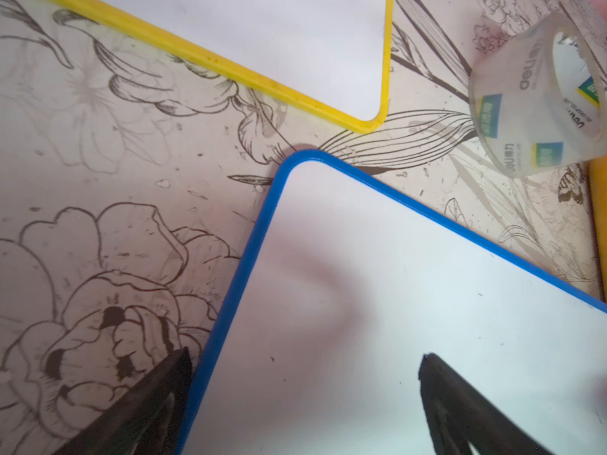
> How far is the whiteboard located at (367, 285) from my fingertips? Measure in mm.
My estimate: 51 mm.
